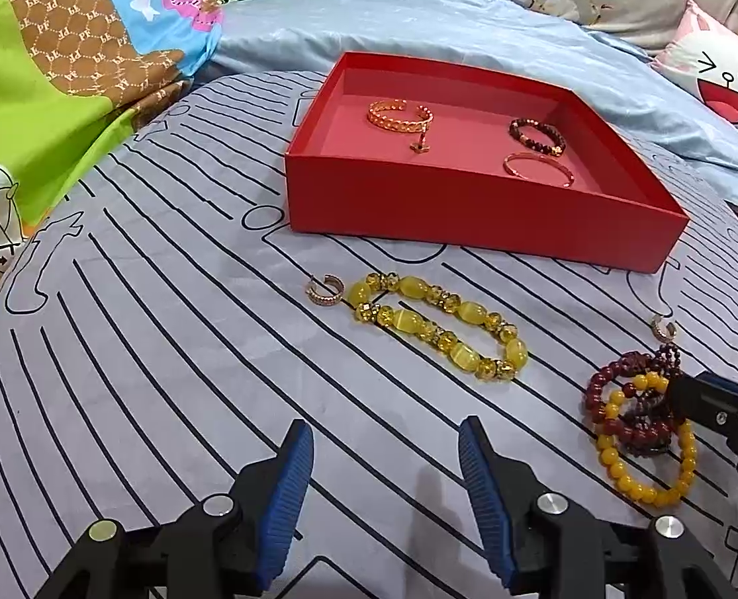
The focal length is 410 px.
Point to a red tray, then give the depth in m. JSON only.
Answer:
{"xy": [470, 216], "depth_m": 0.210}

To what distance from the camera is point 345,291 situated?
201 millimetres

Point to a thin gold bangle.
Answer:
(537, 168)

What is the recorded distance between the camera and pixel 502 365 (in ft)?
0.560

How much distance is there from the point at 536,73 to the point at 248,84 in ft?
1.262

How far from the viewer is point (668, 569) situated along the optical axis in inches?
1.82

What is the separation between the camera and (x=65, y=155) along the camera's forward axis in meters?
0.286

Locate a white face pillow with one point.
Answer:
(721,71)

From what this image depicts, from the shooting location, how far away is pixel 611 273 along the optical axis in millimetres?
226

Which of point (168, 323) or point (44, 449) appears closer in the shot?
point (44, 449)

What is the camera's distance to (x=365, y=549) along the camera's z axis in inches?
4.75

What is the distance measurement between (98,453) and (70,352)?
61mm

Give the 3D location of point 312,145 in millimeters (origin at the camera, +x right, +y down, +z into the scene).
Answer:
(-37, -101, 251)

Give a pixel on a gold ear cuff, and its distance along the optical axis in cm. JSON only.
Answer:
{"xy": [325, 290], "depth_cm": 20.0}

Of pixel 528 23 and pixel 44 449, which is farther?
pixel 528 23

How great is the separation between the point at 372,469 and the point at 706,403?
141mm

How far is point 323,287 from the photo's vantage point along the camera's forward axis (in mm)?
201

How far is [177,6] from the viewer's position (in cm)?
47.0

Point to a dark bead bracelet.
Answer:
[537, 135]

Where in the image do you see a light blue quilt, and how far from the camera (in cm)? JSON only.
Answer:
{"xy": [450, 24], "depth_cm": 62.2}

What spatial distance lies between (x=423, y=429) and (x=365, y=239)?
0.377 ft

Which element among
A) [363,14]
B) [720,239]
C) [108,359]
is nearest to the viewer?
[108,359]

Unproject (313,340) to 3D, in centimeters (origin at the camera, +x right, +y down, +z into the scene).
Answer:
(-2.5, 1.8, 18.0)
